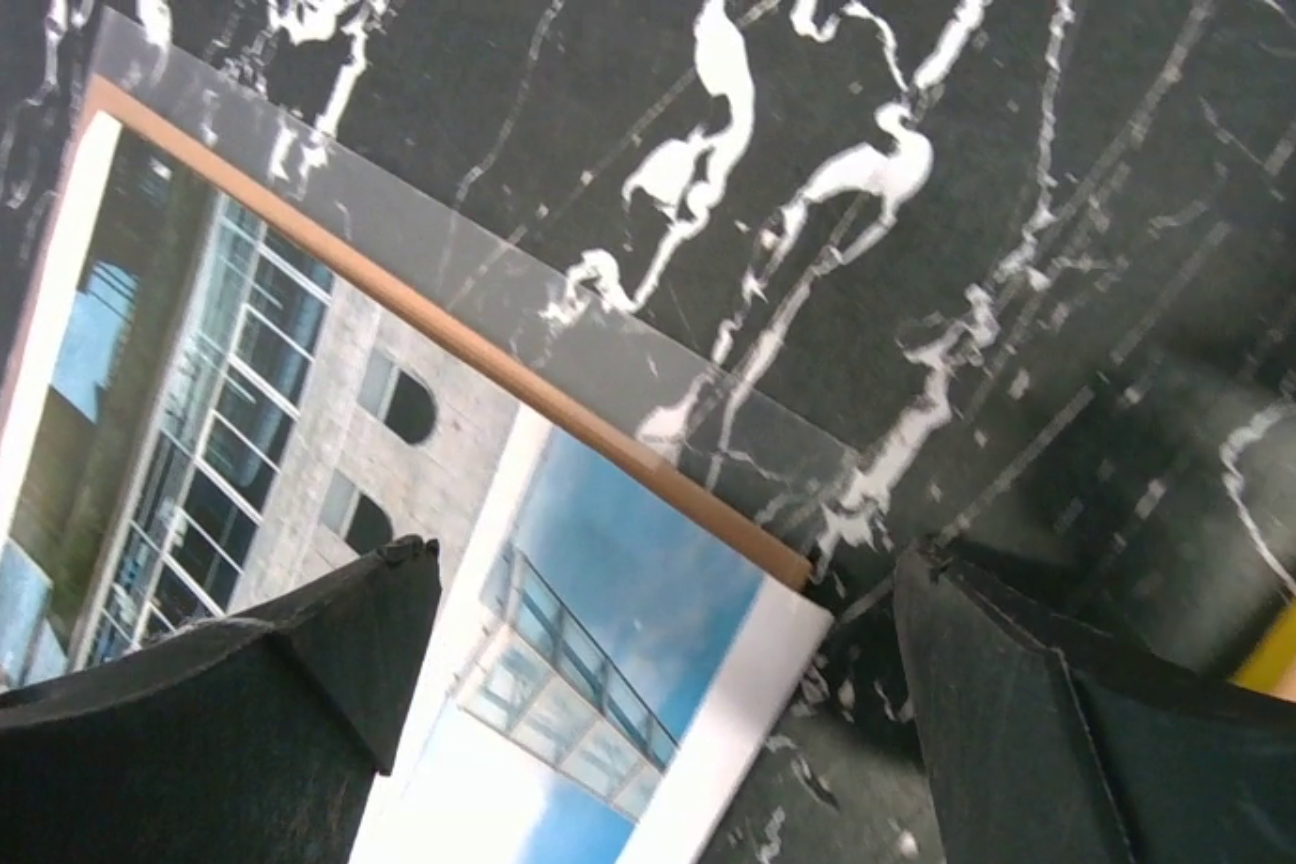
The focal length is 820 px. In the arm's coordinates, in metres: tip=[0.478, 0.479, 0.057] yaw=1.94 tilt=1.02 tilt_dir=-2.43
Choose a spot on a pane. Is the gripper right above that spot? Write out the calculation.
Pane: at (216, 515)
Where the gripper would land: (732, 547)
Gap right in the picture ≈ -0.175 m
Gap up in the picture ≈ 0.008 m
Picture right, in the arm's axes = (cos(yaw), sin(yaw)) = (cos(1.94), sin(1.94)) = (-0.361, 0.933)
Picture up, in the arm's axes = (-sin(yaw), cos(yaw)) = (-0.933, -0.361)
Move = gap right × picture right + gap up × picture up = -0.175 × (-0.361, 0.933) + 0.008 × (-0.933, -0.361) = (0.056, -0.166) m
Goal = tip + move = (0.478, 0.479) + (0.056, -0.166) = (0.534, 0.313) m
Length of the move = √(0.056² + (-0.166)²) = 0.175 m
Lined up (within 0.02 m)? 0.175 ≥ 0.02, so no
